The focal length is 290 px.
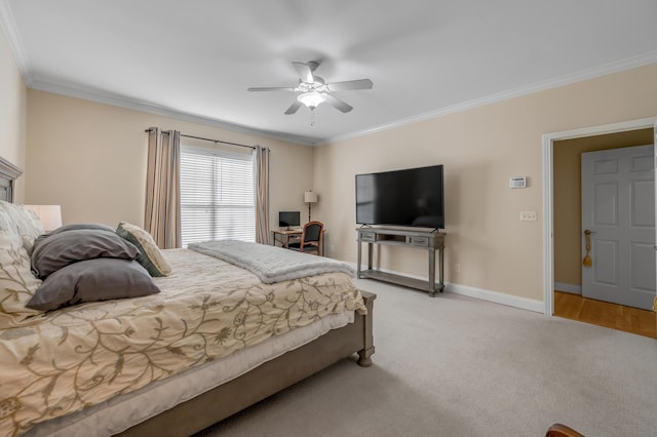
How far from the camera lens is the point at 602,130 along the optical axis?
290cm

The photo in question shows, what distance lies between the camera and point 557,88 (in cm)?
318

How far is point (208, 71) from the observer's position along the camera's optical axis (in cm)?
304

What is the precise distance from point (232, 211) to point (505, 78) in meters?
4.38

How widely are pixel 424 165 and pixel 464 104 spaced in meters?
0.98

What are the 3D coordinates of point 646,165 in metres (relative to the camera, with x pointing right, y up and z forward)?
(3.81, 0.63, 3.43)

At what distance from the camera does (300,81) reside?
3.07 metres

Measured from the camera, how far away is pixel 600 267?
3.81m

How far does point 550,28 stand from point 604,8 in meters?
0.31

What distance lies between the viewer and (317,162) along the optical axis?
6.20m

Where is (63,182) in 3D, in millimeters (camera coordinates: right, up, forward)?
(-3233, 444, 3490)

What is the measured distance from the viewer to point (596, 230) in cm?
384

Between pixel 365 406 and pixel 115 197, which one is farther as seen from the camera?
pixel 115 197

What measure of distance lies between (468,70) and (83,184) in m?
4.73

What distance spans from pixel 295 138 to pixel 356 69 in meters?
2.99

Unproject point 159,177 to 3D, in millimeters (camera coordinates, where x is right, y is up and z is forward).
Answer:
(-2424, 582, 4113)

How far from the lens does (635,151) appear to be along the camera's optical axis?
137 inches

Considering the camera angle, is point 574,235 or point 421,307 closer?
point 421,307

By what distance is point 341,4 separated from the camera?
81.4 inches

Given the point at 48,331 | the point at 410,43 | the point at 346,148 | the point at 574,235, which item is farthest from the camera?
the point at 346,148

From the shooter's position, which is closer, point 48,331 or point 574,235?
point 48,331

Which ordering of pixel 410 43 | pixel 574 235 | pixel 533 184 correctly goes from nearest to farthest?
pixel 410 43
pixel 533 184
pixel 574 235

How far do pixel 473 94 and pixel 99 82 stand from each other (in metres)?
4.50
